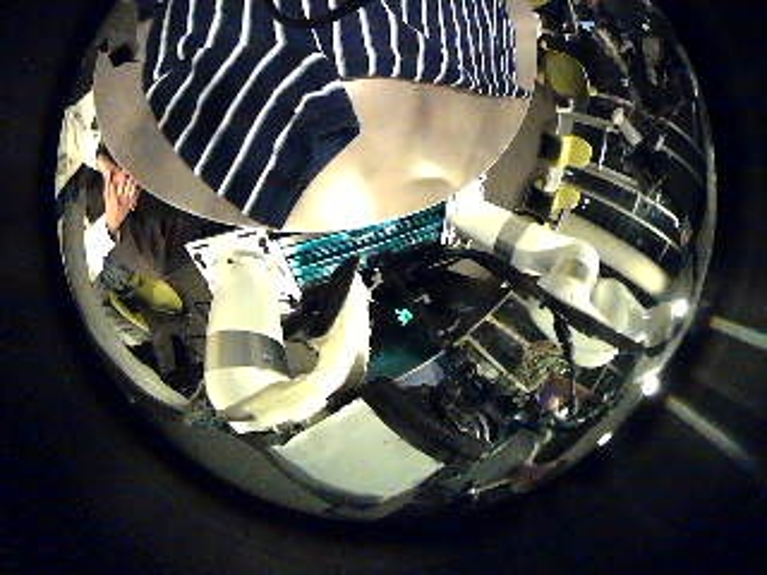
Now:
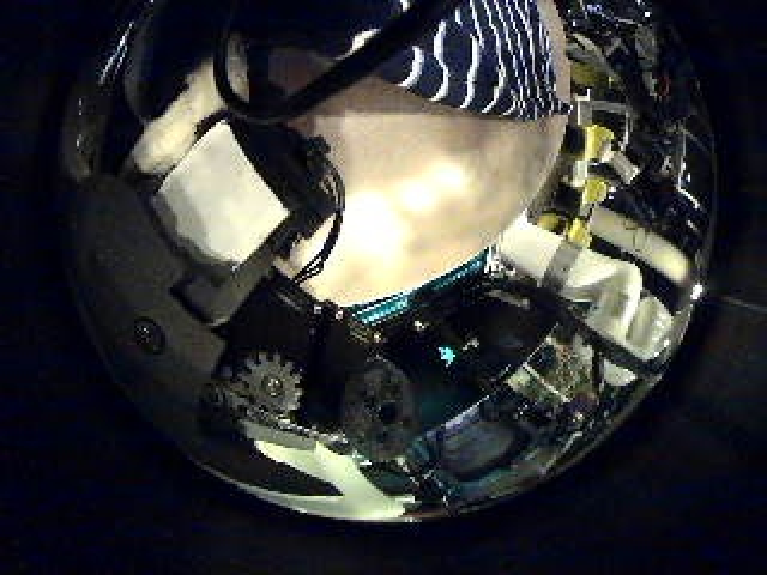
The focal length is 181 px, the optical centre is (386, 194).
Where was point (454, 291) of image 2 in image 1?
[413, 255]
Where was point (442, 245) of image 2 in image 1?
[392, 189]
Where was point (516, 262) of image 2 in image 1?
[471, 234]
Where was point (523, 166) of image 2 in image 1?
[473, 139]
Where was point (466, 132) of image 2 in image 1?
[415, 99]
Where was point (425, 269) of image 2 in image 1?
[378, 208]
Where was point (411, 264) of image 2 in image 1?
[365, 200]
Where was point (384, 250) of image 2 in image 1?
[342, 180]
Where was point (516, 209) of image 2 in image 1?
[466, 177]
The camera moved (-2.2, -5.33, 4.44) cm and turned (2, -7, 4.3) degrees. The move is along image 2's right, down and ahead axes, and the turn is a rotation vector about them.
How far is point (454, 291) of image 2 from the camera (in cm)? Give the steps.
Match in image 1: (413, 255)
Lens distortion: too large to triangulate
Depth by eye: about 33.1 cm
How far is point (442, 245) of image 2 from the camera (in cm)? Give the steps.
Match in image 1: (392, 189)
Lens distortion: small
Corrected for the turn = (392, 189) rotated by (-2, 7, -4.3) degrees = (414, 194)
Disparity in y = 194 - 245 = -51 px
Pixels from centre = 194 - 194 = 0 px
Depth = (focal length * move down - pixels from centre * move ahead) / disparity = (181 * (-5.33) - 0 * 4.44) / (-51) = (-964.73 - 0) / (-51) = -964.73 / (-51) = 18.9 cm
